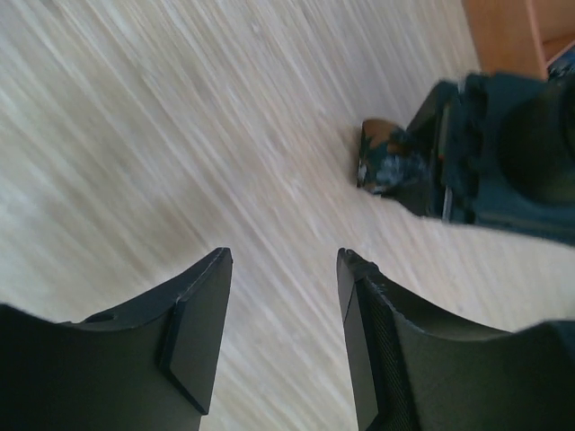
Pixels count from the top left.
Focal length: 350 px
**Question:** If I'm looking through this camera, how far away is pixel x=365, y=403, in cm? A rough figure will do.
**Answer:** 10

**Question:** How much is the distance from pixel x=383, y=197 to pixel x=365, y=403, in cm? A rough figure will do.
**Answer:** 17

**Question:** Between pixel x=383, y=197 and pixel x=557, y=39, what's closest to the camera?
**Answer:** pixel x=383, y=197

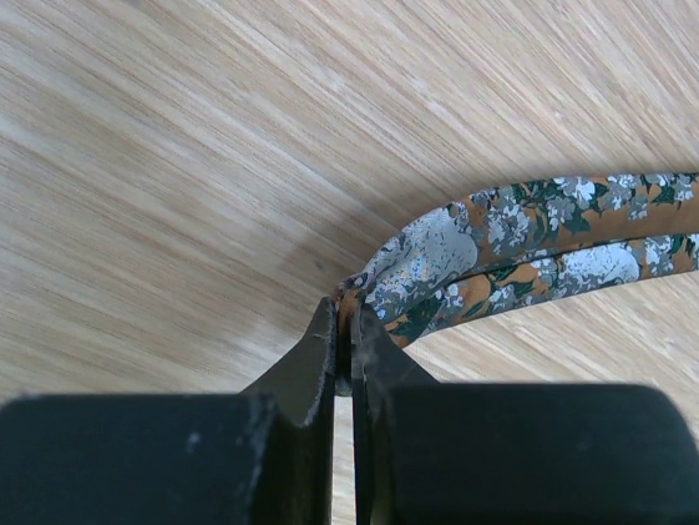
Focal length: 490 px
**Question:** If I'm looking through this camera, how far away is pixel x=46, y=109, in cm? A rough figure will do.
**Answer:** 14

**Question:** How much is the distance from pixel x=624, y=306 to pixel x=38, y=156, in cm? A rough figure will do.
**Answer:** 26

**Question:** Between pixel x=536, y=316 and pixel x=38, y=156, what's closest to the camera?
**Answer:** pixel x=38, y=156

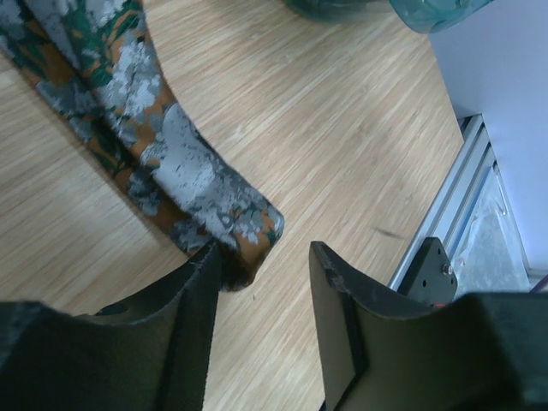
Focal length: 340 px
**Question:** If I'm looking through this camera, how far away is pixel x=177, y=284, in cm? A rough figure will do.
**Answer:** 10

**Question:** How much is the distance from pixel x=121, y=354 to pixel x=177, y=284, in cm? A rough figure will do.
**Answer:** 5

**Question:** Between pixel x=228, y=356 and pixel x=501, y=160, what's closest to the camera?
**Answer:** pixel x=228, y=356

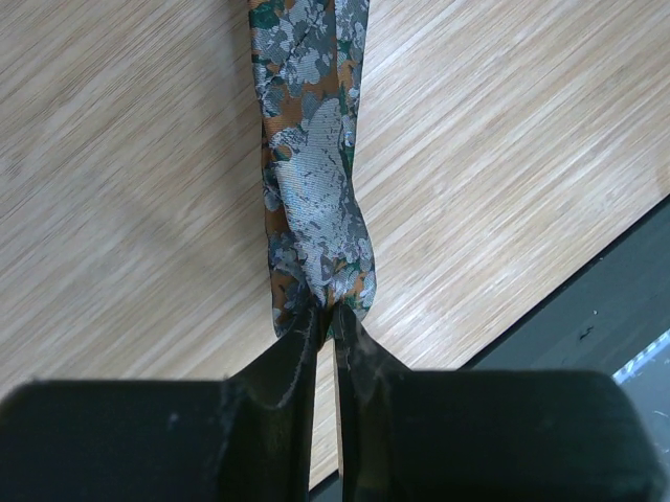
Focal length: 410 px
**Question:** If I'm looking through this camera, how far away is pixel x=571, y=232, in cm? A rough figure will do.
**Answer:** 22

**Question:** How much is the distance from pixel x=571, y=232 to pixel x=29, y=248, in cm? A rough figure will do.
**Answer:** 25

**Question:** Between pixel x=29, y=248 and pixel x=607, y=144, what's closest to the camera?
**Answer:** pixel x=29, y=248

